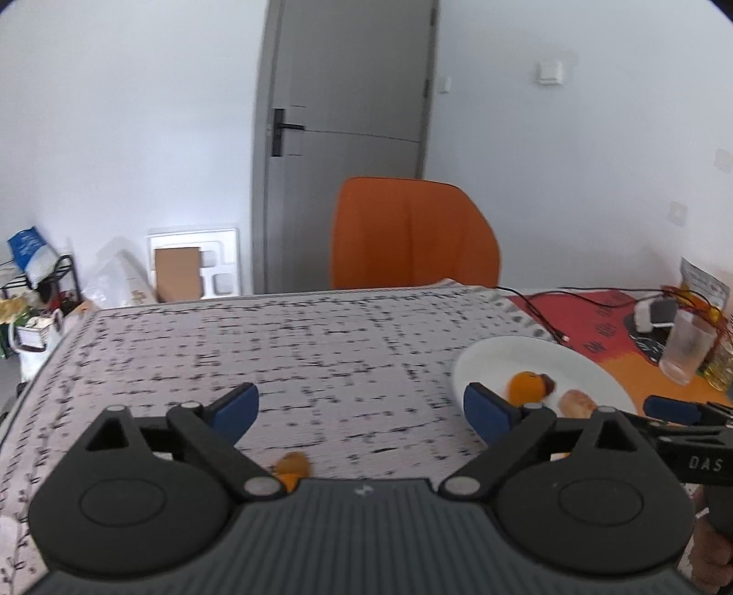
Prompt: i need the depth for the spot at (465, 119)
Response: 51.7 in

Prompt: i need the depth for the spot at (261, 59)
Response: 47.5 in

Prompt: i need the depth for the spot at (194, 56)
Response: 43.2 in

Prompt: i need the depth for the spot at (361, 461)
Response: 9.7 in

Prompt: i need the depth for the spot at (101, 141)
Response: 43.7 in

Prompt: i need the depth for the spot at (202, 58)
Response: 44.1 in

